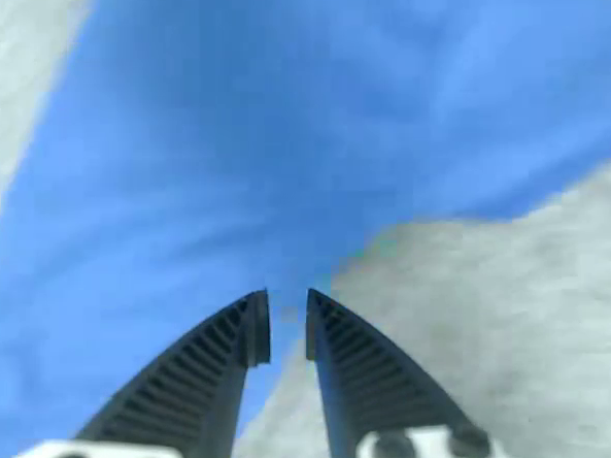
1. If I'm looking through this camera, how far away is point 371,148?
Roughly 18.8 centimetres.
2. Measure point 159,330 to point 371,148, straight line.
Roughly 12.6 centimetres.
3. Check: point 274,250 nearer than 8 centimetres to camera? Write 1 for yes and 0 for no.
0
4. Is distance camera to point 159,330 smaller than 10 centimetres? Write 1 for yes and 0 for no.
0
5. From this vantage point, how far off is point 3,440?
Roughly 23.8 centimetres.
